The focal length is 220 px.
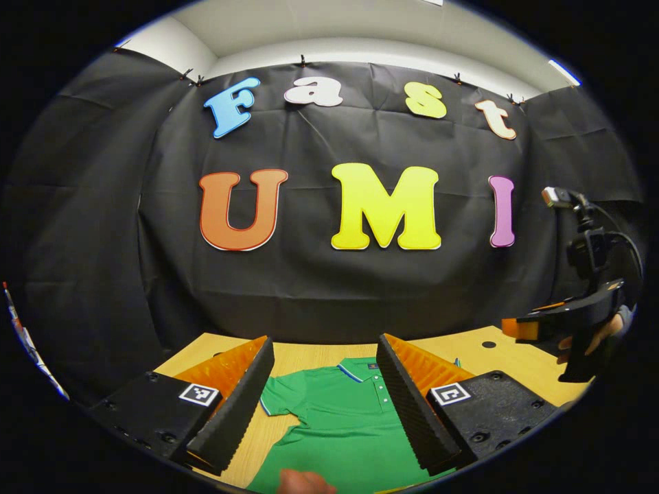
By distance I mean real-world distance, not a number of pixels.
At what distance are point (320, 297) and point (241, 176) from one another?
1.587ft

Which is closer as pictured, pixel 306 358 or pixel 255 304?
pixel 306 358

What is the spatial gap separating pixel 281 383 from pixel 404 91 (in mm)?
1093

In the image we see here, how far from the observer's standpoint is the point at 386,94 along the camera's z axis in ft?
2.00

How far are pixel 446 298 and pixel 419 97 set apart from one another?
834 mm

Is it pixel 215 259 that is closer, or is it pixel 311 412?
pixel 311 412

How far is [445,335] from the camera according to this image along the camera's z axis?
1.956 ft

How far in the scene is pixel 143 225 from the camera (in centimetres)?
57.1

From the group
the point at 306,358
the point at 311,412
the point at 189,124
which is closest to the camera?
the point at 311,412

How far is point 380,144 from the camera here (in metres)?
0.62

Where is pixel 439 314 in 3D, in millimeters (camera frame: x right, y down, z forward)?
(341, 235, 588)

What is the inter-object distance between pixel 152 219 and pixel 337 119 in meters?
0.74

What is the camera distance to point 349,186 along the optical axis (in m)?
0.61

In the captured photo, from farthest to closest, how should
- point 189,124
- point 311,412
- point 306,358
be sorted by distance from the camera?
point 189,124, point 306,358, point 311,412

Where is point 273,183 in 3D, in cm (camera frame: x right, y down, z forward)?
(-16.6, -21.6, 61.6)

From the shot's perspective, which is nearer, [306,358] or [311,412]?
[311,412]

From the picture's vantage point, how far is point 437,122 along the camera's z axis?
1.982 feet

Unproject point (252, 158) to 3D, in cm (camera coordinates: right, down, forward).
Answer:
(-24.3, -32.3, 61.9)

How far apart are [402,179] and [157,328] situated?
102.2 centimetres

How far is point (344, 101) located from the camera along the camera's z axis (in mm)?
619

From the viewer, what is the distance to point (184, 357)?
1.396 ft

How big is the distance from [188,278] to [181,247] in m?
0.12

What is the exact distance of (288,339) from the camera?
62.2 centimetres
